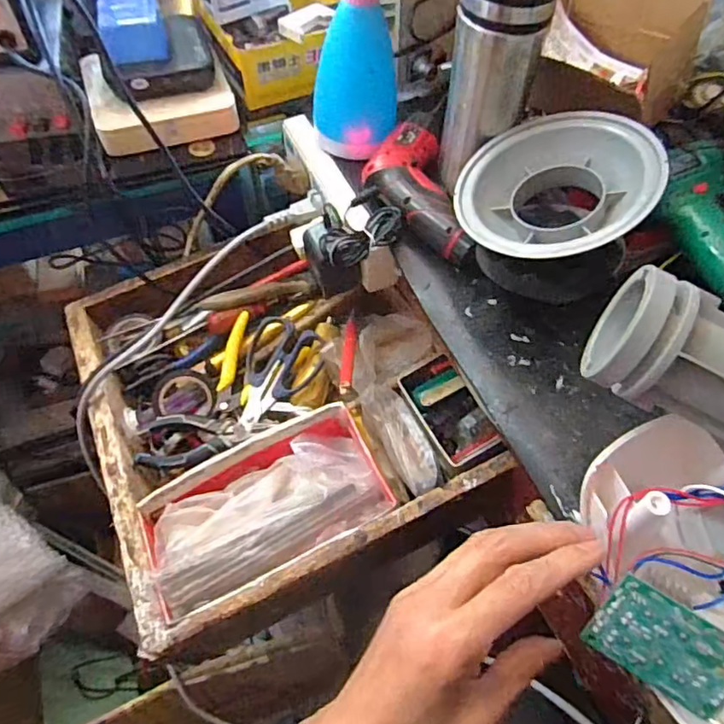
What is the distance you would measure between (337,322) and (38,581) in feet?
1.557

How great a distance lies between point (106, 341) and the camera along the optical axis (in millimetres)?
648

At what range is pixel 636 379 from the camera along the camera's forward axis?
28.7 centimetres

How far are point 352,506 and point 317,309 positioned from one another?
231 mm

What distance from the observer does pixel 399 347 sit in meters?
0.619

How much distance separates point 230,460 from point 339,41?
39.3cm

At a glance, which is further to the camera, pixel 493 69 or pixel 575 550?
pixel 493 69

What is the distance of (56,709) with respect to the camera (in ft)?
2.879

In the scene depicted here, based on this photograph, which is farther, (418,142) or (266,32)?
(266,32)

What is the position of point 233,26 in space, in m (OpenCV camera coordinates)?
(-0.134, -0.355, 0.627)

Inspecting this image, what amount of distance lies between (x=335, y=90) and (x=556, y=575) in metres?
0.471

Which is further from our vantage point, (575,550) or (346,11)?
(346,11)

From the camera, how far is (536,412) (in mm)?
440

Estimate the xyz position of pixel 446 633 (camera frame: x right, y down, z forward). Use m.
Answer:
(0.041, 0.128, 0.267)

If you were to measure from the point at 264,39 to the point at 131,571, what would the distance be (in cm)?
54.2

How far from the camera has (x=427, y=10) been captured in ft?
1.940

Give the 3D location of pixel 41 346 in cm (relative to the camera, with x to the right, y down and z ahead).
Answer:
(-52.2, -2.5, 97.9)

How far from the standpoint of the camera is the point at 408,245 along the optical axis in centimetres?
52.9

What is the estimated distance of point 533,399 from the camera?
446 mm

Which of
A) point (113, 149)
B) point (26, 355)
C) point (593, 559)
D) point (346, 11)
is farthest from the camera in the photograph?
point (26, 355)

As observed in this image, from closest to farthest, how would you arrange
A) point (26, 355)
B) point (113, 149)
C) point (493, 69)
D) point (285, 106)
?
point (493, 69), point (113, 149), point (285, 106), point (26, 355)

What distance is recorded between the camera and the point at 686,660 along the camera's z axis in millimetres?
276

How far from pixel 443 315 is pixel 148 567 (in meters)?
0.329
